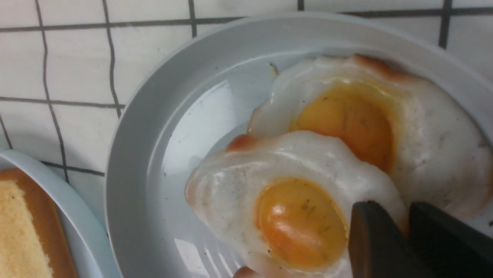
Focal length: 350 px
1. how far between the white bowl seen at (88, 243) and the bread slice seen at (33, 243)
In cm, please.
4.6 cm
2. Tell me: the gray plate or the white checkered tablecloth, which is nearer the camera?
the gray plate
